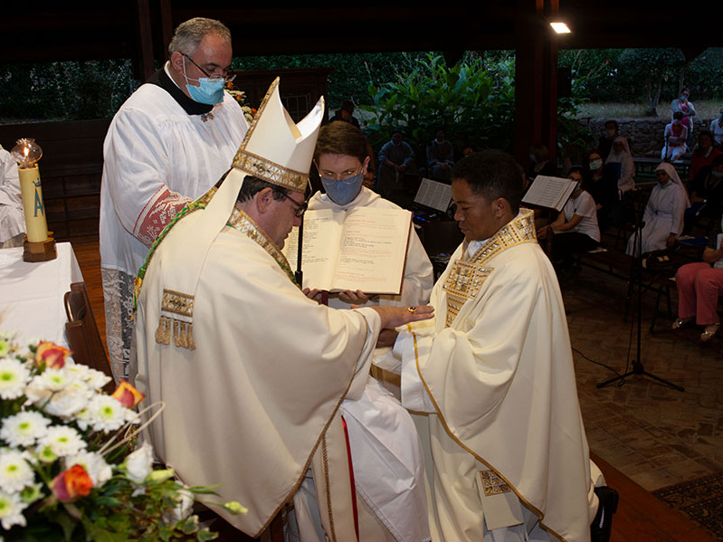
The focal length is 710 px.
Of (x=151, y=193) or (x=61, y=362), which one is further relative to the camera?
(x=151, y=193)

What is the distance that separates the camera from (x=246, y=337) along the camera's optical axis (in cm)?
199

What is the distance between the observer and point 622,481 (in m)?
3.54

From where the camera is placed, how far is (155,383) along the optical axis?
2095mm

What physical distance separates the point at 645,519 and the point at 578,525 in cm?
83

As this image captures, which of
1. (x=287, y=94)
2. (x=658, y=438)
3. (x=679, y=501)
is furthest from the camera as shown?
(x=287, y=94)

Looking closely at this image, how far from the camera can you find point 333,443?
221 cm

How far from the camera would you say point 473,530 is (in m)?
2.51

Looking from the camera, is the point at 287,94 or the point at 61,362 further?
the point at 287,94

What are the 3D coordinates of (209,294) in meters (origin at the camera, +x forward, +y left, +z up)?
(1.99, 0.42, -0.07)

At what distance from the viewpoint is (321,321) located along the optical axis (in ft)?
6.75

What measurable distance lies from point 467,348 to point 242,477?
85 cm

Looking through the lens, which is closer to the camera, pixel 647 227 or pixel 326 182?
pixel 326 182

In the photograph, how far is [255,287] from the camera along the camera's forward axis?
1979mm

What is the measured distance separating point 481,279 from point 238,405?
41.3 inches

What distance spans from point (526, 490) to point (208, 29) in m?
2.10

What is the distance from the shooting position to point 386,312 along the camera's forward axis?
2.37m

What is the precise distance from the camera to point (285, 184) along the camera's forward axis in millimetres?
2083

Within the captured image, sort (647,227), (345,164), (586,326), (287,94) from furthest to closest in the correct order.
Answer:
(287,94)
(647,227)
(586,326)
(345,164)

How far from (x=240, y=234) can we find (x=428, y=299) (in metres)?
1.38

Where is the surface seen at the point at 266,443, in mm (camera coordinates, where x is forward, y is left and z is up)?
(2054, 272, -496)

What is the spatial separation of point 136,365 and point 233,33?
32.0 feet

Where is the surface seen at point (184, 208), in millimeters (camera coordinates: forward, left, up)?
(2410, 596, 210)
